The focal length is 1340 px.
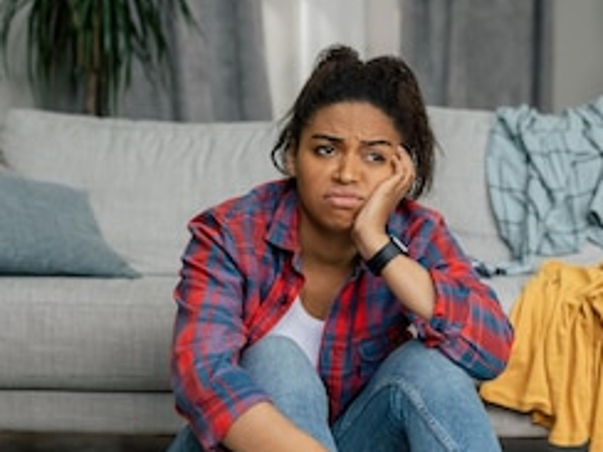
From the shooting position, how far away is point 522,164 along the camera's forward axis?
10.4 feet

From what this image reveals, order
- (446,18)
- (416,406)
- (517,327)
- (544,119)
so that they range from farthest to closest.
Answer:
(446,18) > (544,119) > (517,327) > (416,406)

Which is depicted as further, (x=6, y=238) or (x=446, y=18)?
(x=446, y=18)

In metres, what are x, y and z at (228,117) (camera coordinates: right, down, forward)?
(-0.24, -0.36, 4.58)

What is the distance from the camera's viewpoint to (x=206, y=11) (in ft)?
14.8

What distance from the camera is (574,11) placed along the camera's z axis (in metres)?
5.57

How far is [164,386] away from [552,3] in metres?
3.39

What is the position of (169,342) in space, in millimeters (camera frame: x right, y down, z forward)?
(-241, 214, 2483)

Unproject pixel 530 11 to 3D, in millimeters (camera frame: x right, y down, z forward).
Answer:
(906, -851, 5337)

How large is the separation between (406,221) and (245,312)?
0.77 ft

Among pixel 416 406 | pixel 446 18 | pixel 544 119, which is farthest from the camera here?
pixel 446 18

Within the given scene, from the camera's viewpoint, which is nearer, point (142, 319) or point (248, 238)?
point (248, 238)

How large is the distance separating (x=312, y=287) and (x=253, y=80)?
2896mm

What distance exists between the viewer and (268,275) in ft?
5.61

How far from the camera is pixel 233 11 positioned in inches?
180

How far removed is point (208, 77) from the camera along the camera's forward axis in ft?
14.7

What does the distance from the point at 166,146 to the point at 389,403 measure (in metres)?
1.79

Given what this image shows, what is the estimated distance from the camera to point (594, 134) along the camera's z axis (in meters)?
3.18

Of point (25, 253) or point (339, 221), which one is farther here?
point (25, 253)

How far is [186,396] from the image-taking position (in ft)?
5.11

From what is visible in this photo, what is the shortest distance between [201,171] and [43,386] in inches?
32.4

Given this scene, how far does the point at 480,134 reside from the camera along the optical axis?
128 inches

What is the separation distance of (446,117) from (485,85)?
201 centimetres
